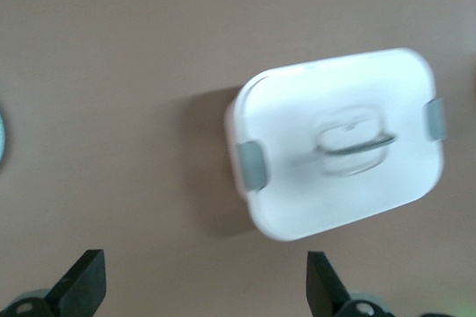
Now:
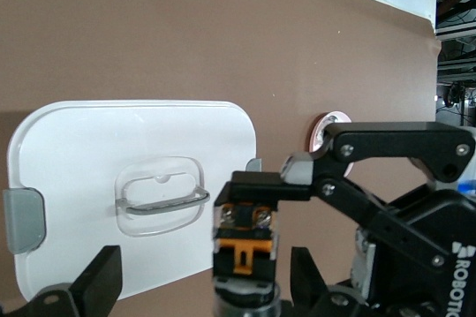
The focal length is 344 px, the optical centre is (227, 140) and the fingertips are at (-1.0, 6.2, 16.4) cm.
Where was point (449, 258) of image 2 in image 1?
out of view
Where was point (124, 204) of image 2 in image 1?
[321, 150]
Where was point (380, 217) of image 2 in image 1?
out of view
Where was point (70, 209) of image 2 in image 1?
[283, 156]
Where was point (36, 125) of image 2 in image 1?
[252, 92]
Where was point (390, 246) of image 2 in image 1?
out of view
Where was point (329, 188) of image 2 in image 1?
out of view
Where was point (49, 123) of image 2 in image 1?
[260, 88]
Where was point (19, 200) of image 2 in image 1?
[250, 150]
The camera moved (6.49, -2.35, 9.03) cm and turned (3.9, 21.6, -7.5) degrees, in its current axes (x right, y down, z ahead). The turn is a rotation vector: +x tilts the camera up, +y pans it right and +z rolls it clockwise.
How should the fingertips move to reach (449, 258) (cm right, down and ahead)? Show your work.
In image 1: out of view, so can't triangulate
Depth by eye ~ 15.6 cm
Right of the camera ~ 10.3 cm
Down from the camera ~ 5.4 cm
Offset = (right, down, depth) - fingertips = (10.3, 5.4, 15.6) - (-1.0, 6.2, 16.4) = (11.3, -0.8, -0.8) cm
Would the fingertips close on that exact spot? no
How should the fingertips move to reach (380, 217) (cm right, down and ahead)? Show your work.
In image 1: out of view, so can't triangulate
Depth by eye ~ 16.4 cm
Right of the camera = (x - centre x) * depth / focal length = (380 - 227) * 16.4 / 344 = 7.3 cm
Down from the camera = (y - centre y) * depth / focal length = (217 - 140) * 16.4 / 344 = 3.7 cm
Offset = (right, down, depth) - fingertips = (7.3, 3.7, 16.4) - (-1.0, 6.2, 16.4) = (8.3, -2.5, 0.0) cm
Would the fingertips close on that exact spot? no
